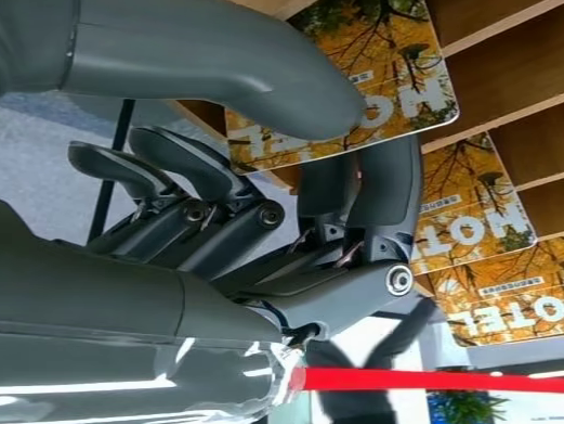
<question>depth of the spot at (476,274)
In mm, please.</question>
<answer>189 millimetres</answer>
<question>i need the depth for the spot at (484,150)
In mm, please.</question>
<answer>149 millimetres</answer>
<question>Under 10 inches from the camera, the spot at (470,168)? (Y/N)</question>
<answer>Y</answer>
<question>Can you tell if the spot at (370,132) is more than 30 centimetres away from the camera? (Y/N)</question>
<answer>N</answer>
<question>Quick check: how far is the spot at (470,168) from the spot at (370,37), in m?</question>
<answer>0.056 metres</answer>
